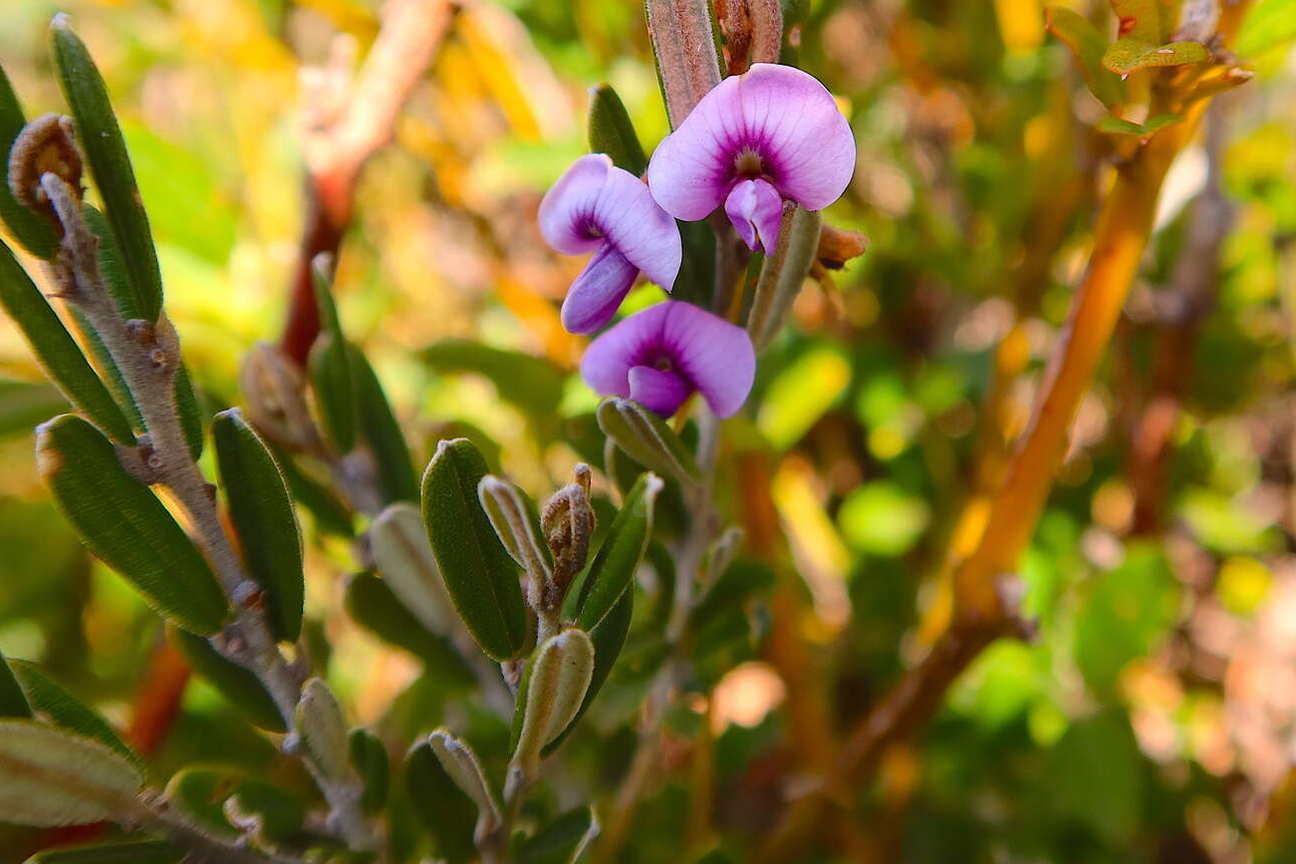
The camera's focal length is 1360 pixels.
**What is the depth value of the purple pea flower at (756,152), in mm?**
Roughly 66mm

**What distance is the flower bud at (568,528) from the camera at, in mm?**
Roughly 67mm

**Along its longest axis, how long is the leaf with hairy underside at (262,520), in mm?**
Roughly 13mm

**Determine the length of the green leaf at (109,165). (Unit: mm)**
Roughly 17mm

